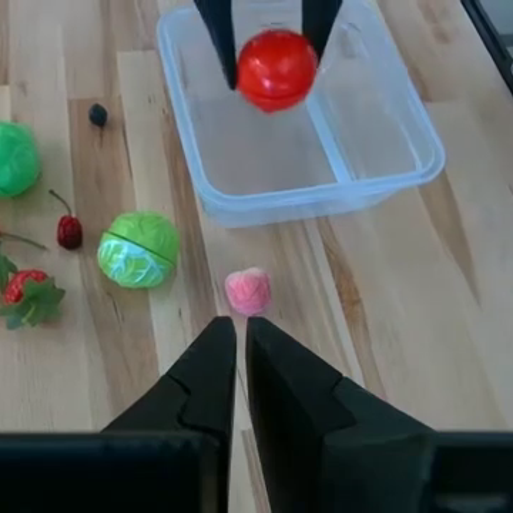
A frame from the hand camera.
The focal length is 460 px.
Judged by actual dimensions rather than image size, the smaller of the strawberry at (33, 297) and the plain green ball at (0, 158) is the strawberry.
Considering only the image's vertical axis, the way the plain green ball at (0, 158) lies from the strawberry at (33, 297) is up.
Horizontal centring requires the plain green ball at (0, 158) to move toward the right.
For it to be horizontally centred in the picture, the strawberry at (33, 297) would have to travel to the right.
